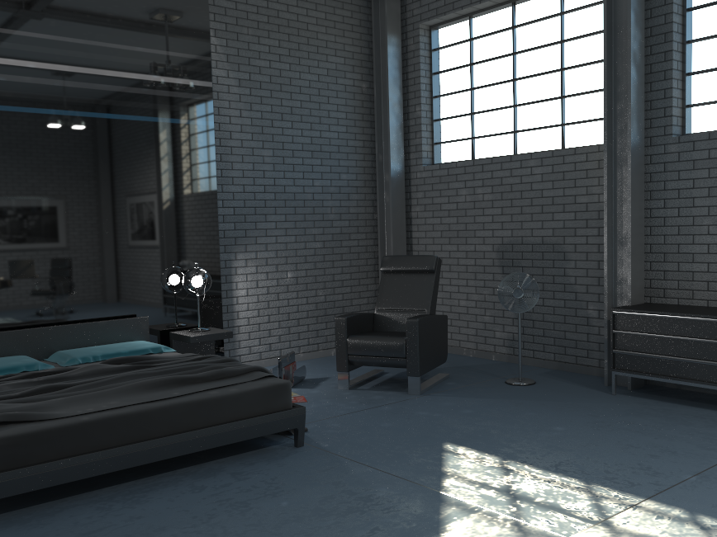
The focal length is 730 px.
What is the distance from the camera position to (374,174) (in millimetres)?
8159

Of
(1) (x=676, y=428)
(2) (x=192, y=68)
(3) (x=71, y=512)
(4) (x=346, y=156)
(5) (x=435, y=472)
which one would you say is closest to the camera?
(3) (x=71, y=512)

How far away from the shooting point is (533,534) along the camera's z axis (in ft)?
10.4

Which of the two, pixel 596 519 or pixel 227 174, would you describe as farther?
pixel 227 174

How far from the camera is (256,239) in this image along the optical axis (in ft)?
23.7

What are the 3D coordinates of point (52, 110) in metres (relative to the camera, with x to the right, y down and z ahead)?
(-2.41, -1.25, 5.83)

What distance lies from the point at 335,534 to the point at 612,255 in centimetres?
372

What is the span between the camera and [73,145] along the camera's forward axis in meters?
5.93

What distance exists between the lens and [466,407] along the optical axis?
5425 mm

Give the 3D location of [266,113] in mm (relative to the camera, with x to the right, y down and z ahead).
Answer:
(-906, -1526, 7251)

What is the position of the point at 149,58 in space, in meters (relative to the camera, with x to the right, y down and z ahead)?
(-1.78, -1.79, 6.32)

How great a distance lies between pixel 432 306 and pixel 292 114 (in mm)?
2519

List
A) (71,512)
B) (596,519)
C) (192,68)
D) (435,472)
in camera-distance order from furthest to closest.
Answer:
(192,68) → (435,472) → (71,512) → (596,519)

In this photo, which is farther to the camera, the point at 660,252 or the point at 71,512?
the point at 660,252

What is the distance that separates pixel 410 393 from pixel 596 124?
2901mm

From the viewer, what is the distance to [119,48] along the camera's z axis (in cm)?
616

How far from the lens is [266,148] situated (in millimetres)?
7258

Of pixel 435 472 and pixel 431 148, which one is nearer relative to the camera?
pixel 435 472

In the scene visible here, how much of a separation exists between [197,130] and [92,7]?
1290 mm

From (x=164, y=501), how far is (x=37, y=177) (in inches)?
126

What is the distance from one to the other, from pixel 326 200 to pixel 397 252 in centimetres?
97

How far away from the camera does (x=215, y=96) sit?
22.6ft

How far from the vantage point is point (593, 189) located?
6331 mm
